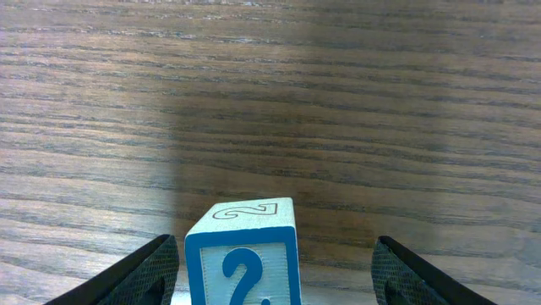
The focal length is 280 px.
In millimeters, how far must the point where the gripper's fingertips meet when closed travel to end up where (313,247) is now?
17

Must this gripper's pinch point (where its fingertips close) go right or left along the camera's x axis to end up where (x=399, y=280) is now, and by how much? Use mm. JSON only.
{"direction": "right", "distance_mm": 37}

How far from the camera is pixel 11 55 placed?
0.102 m

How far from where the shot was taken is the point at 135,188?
103 millimetres

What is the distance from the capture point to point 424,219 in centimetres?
9.9

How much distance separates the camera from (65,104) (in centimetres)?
10.2

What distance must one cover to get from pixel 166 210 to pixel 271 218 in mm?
48

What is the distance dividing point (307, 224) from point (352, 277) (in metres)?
0.026

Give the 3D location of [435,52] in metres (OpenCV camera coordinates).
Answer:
(0.057, -0.035, 0.096)

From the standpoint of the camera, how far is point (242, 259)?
0.225 feet

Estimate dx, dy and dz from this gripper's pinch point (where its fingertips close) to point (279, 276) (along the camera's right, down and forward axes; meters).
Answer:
(0.003, -0.003, -0.027)

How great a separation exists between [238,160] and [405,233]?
0.066 m

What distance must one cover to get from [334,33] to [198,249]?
0.083 metres

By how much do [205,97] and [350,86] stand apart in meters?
0.052

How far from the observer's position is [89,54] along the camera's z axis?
0.101 metres

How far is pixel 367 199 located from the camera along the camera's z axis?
0.100m

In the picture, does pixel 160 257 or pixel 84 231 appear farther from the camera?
pixel 84 231

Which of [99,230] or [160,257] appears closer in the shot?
[160,257]

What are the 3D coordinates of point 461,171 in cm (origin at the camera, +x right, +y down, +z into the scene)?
(6.8, 0.7, 9.7)

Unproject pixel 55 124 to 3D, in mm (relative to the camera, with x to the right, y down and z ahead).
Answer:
(-82, -11, 103)

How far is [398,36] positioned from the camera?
96mm

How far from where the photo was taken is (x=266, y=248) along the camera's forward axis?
0.068m

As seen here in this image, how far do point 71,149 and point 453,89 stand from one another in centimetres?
14.2
